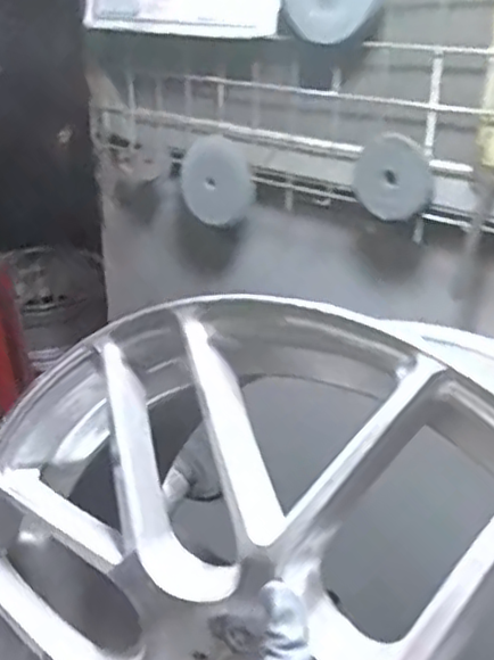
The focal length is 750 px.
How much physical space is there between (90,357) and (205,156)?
456 millimetres

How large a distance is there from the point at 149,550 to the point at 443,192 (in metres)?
0.448

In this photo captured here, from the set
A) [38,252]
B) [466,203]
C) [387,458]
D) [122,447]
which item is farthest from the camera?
[38,252]

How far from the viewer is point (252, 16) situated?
0.814m

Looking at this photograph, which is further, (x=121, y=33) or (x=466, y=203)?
(x=121, y=33)

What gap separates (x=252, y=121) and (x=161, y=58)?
150 mm

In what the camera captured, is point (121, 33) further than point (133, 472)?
Yes

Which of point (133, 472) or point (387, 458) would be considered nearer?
point (387, 458)

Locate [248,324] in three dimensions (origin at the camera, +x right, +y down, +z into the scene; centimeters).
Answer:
(0.0, -0.3, 46.3)

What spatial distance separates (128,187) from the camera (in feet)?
3.456

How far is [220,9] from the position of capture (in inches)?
32.41

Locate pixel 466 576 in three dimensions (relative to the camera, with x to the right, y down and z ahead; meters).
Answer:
(0.105, 0.119, 0.384)

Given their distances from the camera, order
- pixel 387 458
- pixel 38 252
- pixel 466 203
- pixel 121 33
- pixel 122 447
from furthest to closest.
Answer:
pixel 38 252 > pixel 121 33 > pixel 466 203 > pixel 122 447 > pixel 387 458

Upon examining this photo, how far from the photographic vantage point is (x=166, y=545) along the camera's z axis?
0.499 meters

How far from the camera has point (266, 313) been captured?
17.64 inches

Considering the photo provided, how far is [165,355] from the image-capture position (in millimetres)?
519

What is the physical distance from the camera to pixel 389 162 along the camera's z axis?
760 mm

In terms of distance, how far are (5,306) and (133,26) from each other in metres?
1.024

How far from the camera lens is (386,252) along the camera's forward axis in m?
0.829

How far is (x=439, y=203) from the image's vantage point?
0.747 m

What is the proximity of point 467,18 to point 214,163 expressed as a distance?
1.095 feet

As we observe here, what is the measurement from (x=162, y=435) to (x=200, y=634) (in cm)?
22.2

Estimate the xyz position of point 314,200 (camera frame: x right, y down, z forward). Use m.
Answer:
(0.073, -0.143, 0.839)
